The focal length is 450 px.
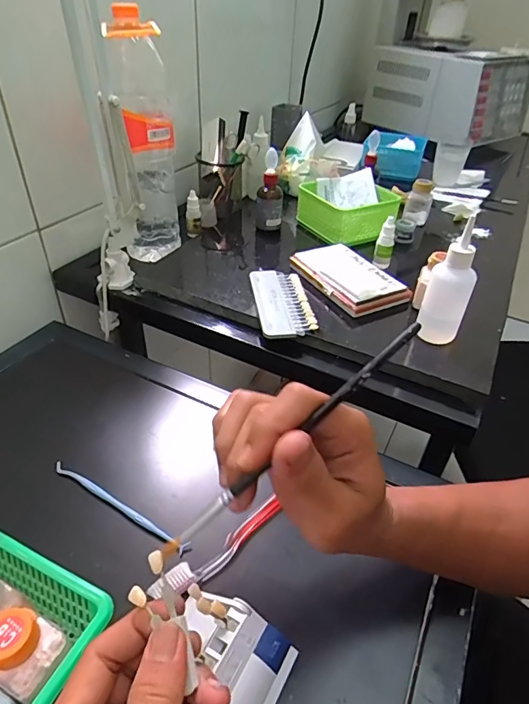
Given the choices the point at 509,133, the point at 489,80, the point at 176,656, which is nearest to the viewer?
the point at 176,656

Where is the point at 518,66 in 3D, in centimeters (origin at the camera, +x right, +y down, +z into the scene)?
(74.9, -84.3, 133.0)

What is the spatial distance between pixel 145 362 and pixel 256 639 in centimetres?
35.9

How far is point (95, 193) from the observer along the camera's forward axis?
2.104 ft

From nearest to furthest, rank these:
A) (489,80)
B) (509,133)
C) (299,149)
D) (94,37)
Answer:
(94,37) < (299,149) < (489,80) < (509,133)

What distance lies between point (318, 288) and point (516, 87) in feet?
3.98

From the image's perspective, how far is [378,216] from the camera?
2.393 feet

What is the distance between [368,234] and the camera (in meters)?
0.74

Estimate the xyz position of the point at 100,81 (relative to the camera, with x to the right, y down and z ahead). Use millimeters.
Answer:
(-189, -312, 520)

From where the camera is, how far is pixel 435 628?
0.36 meters

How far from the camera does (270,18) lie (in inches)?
42.39

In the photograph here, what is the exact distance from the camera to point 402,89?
136.0cm

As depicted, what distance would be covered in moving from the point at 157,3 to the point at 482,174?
0.83m

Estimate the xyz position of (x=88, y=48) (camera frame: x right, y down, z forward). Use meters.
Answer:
(-0.190, -0.330, 0.489)

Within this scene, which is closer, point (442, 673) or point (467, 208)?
point (442, 673)

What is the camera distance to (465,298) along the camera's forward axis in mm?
500

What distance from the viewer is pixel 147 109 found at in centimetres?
60.8

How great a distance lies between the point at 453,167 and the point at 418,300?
528 millimetres

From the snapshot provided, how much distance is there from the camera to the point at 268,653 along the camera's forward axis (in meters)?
0.32

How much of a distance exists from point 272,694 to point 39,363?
465 millimetres

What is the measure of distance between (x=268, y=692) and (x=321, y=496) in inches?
7.02

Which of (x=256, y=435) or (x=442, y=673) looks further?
(x=442, y=673)

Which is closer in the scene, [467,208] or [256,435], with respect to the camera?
[256,435]
